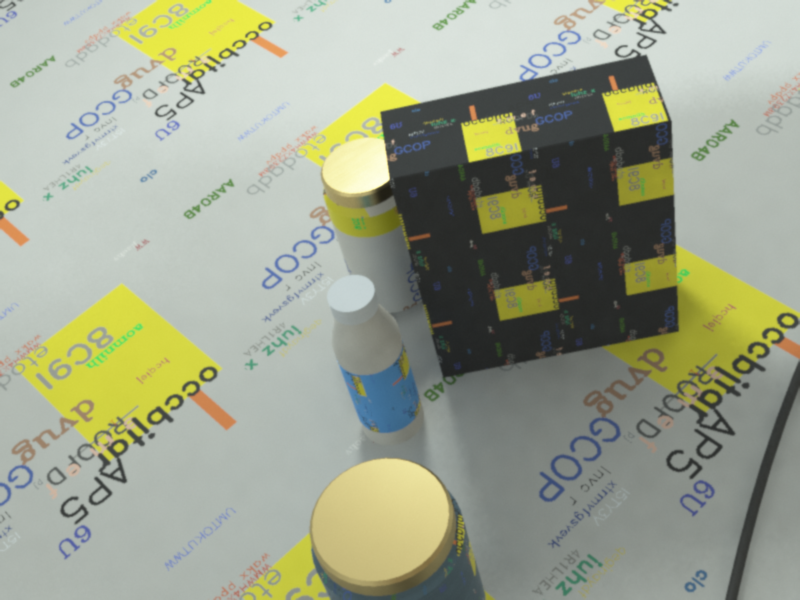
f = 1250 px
(1) Is the bottle at column 374, row 362 more distant from the camera than 200 cm? Yes or no?
Solution: no
(2) Please tell me the depth of the box at column 539, row 214 as seen from the camera. [centimetres] Answer in a sentence.
Solution: I'd say 77 cm.
(3) What distance separates the jar at column 392, row 536 from the bottle at column 374, row 362 in centimetres? Answer in a sentence.
Solution: My estimate is 15 cm.
(4) Quick one: depth of the jar at column 392, row 536 in centimetres? Answer in a sentence.
Solution: The camera is 67 cm from the jar at column 392, row 536.
(5) Determine the distance from the box at column 539, row 214 to the spot at column 749, row 527. [centimetres] Tell me briefly.
Solution: Around 23 cm, point to point.
